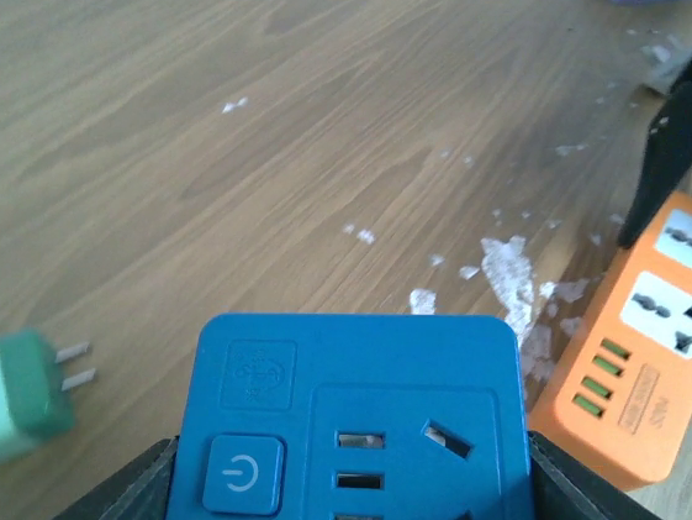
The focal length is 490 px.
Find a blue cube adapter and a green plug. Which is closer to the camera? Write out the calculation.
Blue cube adapter: at (353, 451), depth ~ 7.9 cm
Green plug: at (10, 402), depth ~ 17.5 cm
Compare the depths: 7.9 < 17.5
Closer: blue cube adapter
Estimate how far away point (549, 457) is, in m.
0.079
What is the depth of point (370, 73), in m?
0.329
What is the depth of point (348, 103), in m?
0.312
